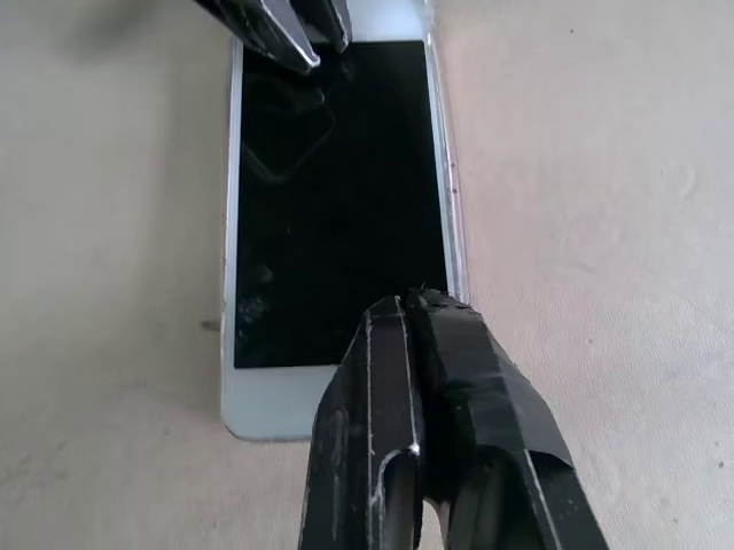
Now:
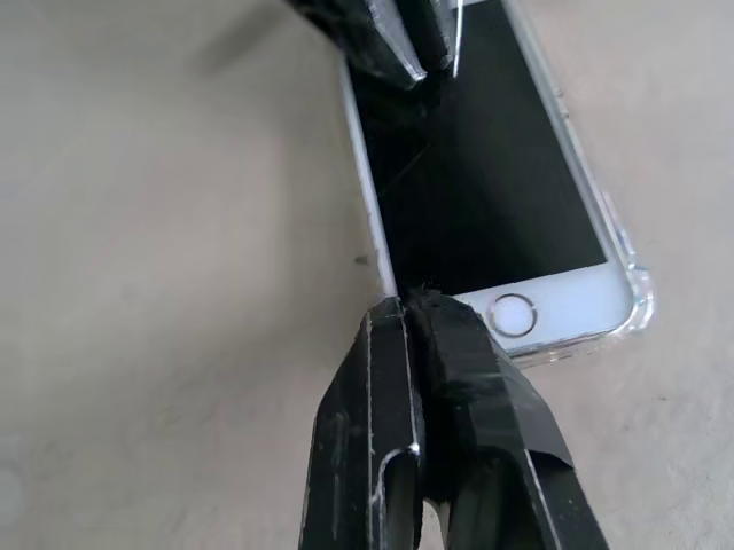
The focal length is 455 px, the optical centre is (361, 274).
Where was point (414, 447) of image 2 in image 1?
on the gripper
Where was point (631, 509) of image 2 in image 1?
out of view
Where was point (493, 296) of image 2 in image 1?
hidden
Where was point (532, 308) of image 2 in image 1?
hidden
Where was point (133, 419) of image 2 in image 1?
out of view
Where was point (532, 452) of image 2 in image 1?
on the gripper
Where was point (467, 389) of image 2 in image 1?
on the gripper
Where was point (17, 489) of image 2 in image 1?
out of view
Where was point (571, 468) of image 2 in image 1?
on the gripper
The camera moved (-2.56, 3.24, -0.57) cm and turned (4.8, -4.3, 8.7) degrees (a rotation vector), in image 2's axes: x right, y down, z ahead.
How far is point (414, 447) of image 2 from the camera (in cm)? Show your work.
In image 1: it moves with the camera, so can't triangulate
Depth ≈ 5.7 cm
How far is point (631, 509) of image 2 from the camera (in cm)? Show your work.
In image 1: out of view, so can't triangulate
Depth ≈ 9.4 cm
